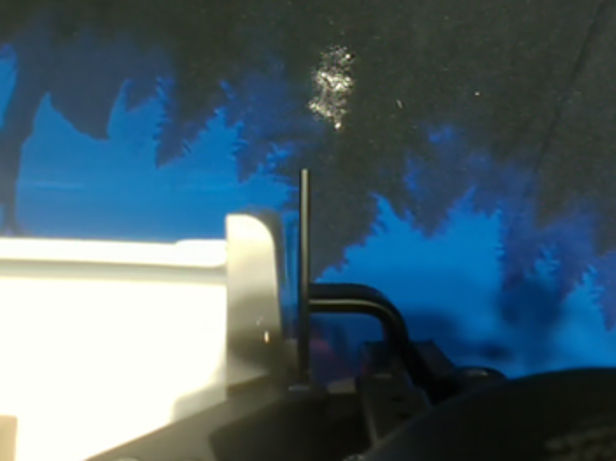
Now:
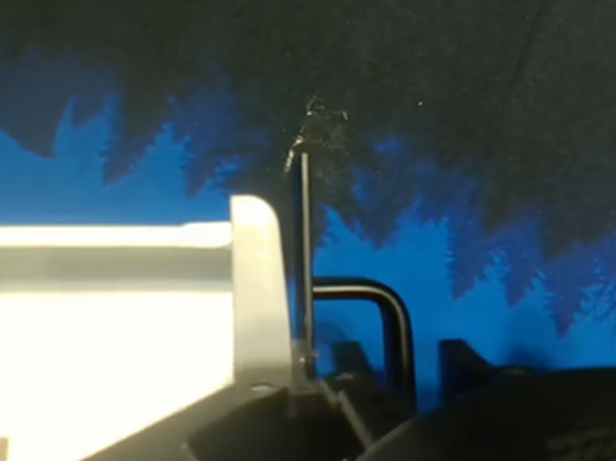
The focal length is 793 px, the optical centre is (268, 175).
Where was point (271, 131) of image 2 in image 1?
[325, 117]
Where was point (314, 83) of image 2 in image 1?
[369, 70]
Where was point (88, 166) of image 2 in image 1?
[141, 149]
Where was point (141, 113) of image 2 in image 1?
[194, 97]
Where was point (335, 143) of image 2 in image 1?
[388, 131]
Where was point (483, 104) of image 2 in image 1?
[540, 96]
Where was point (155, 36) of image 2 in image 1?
[210, 18]
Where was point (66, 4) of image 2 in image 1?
out of view
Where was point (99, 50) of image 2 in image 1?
[153, 31]
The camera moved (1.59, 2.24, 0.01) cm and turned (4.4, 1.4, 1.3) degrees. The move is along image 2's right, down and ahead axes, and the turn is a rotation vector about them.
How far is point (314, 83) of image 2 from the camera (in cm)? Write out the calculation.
Same point in image 1: (369, 70)
Lens distortion: small
With the camera's turn undone = (369, 70) rotated by (-4.4, -1.4, -1.3) degrees = (347, 130)
Shift in y = 130 - 83 = 47 px
Pixels from centre = 130 - 175 = -45 px
Depth = (focal length * move down - pixels from centre * move ahead) / shift = (793 * 2.24 - (-45) * 0.01) / 47 = (1776.32 - (-0.45)) / 47 = 1776.77 / 47 = 37.8 cm
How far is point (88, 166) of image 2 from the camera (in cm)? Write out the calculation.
Same point in image 1: (141, 149)
Lens distortion: small
With the camera's turn undone = (141, 149) rotated by (-4.4, -1.4, -1.3) degrees = (121, 213)
Shift in y = 213 - 166 = 47 px
Pixels from centre = 213 - 175 = 38 px
Depth = (focal length * move down - pixels from centre * move ahead) / shift = (793 * 2.24 - 38 * 0.01) / 47 = (1776.32 - 0.38) / 47 = 1775.94 / 47 = 37.8 cm
